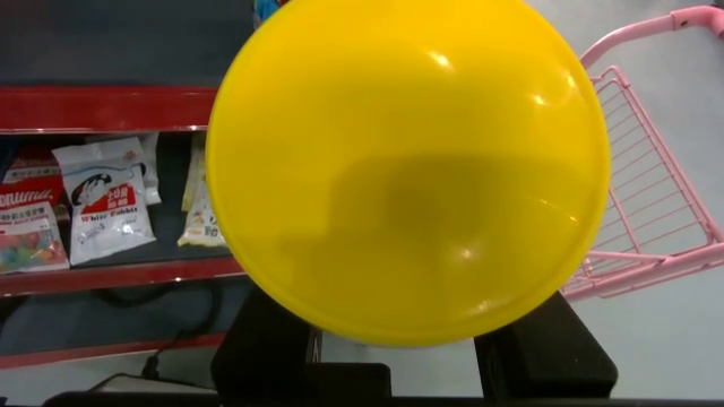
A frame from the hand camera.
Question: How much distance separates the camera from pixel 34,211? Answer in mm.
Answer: 633

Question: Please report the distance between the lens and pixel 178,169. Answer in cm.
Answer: 75.5

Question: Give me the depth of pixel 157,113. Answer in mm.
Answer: 329

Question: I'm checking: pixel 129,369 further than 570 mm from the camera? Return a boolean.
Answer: true

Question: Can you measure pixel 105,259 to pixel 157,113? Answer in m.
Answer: 0.464

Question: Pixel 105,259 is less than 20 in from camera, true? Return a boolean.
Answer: false

